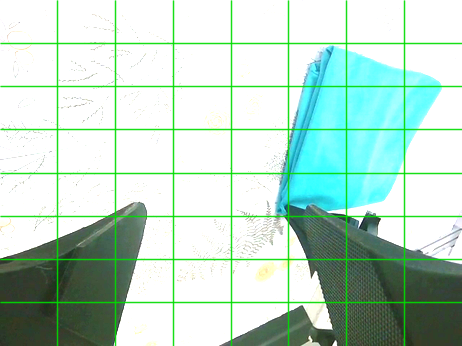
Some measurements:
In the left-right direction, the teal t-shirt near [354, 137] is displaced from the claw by 15.7 cm right.
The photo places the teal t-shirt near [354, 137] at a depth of 34.3 cm.
